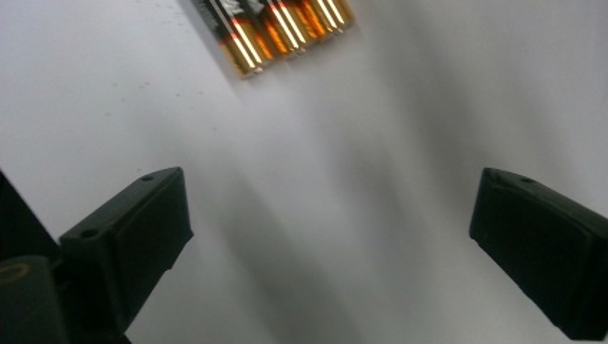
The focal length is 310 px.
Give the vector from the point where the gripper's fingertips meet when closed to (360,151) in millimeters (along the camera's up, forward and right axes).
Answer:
(14, 7, 13)

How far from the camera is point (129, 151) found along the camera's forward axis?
0.374ft

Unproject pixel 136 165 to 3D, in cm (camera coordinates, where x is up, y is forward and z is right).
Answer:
(0.2, 11.5, -6.2)

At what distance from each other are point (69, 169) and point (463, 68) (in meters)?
0.152

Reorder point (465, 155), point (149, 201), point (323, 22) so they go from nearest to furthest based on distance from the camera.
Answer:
point (149, 201), point (323, 22), point (465, 155)

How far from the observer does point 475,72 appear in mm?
118

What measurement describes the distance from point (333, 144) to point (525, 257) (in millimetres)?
68

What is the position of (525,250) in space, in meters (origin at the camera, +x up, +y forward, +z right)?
(-0.019, 0.074, 0.053)

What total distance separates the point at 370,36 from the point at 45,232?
147 mm

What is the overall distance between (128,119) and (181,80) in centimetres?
2.4

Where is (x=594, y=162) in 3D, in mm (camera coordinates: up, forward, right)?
(4, 125, 118)

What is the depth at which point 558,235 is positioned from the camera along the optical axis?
0.217 feet

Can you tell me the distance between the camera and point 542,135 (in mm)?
123

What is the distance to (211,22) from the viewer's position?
0.334 ft

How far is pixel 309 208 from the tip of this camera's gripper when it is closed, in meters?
0.013

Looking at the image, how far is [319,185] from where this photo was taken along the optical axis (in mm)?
120

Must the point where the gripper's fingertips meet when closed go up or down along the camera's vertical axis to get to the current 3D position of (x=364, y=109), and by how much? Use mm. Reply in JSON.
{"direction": "up", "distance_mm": 30}

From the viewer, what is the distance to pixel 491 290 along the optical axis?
129 millimetres

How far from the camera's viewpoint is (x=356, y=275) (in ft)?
0.410

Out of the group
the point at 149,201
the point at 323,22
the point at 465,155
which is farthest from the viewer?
the point at 465,155

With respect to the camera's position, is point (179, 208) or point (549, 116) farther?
point (549, 116)

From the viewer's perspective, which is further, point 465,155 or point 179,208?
point 465,155

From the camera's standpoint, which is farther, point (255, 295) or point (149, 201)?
point (255, 295)

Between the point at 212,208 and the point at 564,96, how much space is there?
14.3cm

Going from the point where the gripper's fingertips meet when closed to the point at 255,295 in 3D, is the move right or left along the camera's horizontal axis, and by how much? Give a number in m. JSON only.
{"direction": "left", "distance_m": 0.028}

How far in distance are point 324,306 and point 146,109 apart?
0.102m

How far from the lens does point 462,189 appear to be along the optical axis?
0.123 metres
